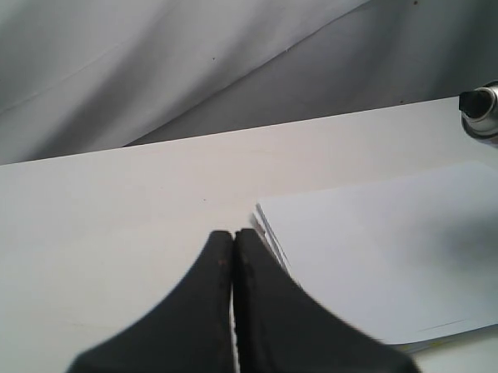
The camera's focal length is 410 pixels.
Right now, the paper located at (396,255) is thirty-four centimetres from the gripper tips.
